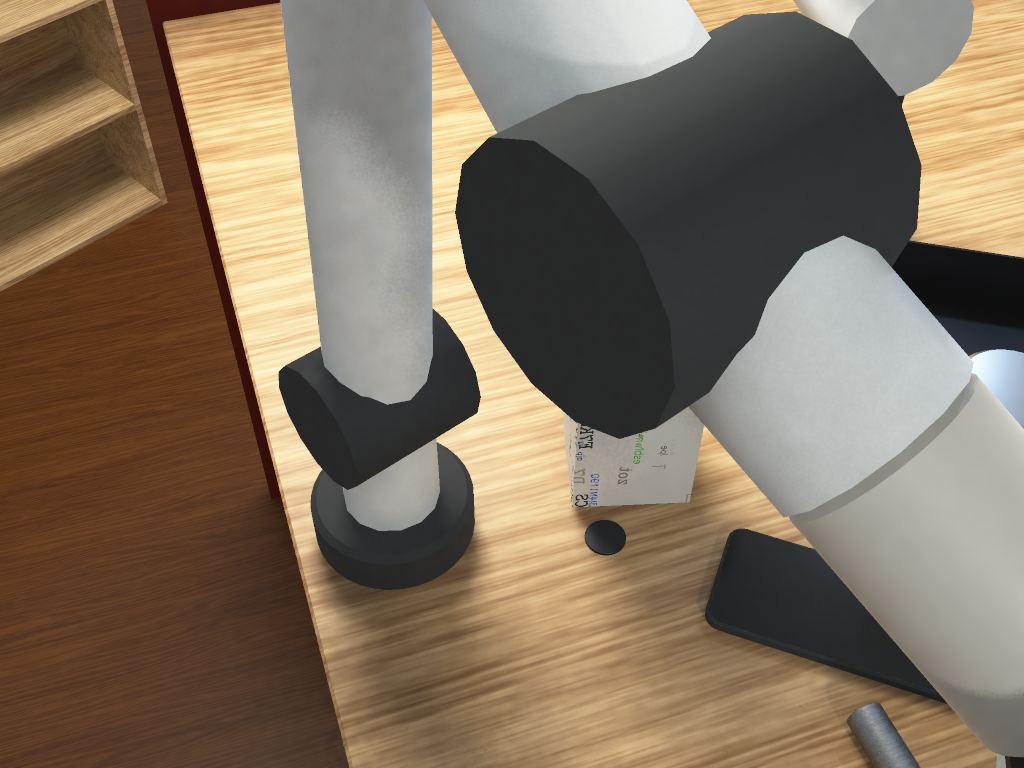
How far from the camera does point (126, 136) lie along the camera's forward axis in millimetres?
2123

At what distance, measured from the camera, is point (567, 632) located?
2.235 feet

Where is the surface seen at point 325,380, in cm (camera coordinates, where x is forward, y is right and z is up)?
(59.6, -9.6, 0.2)

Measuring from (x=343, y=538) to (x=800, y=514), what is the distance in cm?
44.5

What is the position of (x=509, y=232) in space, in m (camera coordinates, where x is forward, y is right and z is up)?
(0.269, -0.001, 0.035)

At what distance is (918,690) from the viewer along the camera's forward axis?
650 millimetres

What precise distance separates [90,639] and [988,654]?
148.7 cm

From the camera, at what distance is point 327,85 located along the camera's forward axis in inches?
17.68

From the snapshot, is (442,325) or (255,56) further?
(255,56)

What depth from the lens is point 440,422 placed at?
0.627 meters

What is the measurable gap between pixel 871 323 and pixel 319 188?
0.975 ft

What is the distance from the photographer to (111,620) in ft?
5.164

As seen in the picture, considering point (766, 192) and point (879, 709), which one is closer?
point (766, 192)

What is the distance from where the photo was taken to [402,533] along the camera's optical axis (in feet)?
2.252

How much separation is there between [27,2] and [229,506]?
873mm

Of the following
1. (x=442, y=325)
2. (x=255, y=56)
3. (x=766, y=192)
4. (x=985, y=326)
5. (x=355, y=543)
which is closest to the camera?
(x=766, y=192)

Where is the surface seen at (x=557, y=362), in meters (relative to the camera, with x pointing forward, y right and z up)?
(0.281, 0.011, 0.005)

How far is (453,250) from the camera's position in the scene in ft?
2.991

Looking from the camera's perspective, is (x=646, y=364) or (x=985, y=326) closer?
(x=646, y=364)

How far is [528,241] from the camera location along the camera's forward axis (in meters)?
0.264

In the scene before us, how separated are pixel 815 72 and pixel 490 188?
0.256 ft

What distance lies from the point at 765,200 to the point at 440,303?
24.94 inches

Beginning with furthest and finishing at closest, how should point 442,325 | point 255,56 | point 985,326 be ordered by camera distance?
1. point 255,56
2. point 985,326
3. point 442,325
